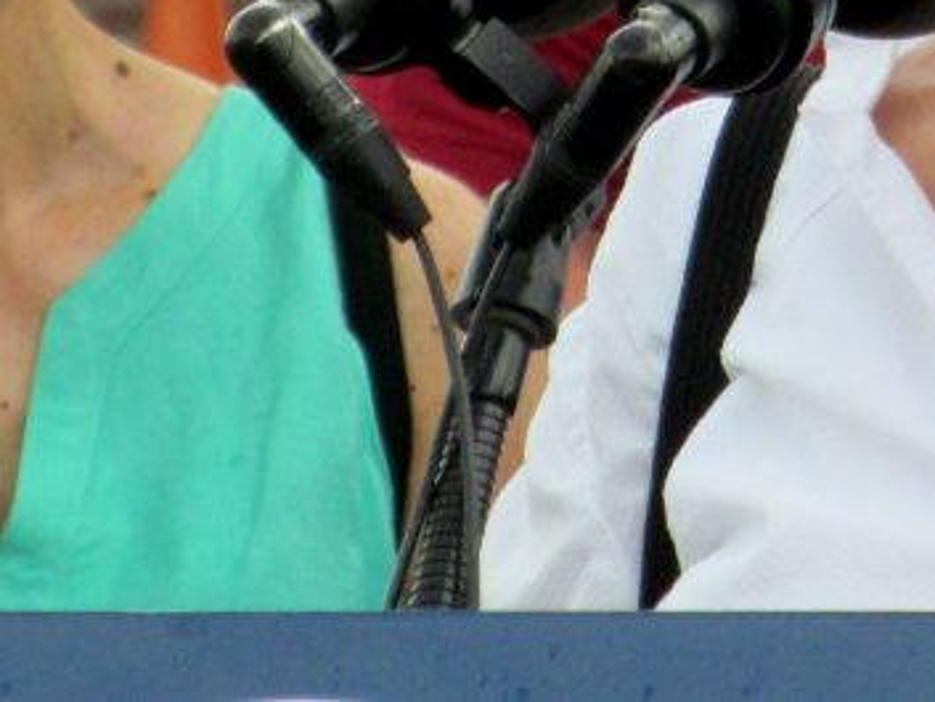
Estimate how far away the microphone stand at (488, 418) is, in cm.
230.0
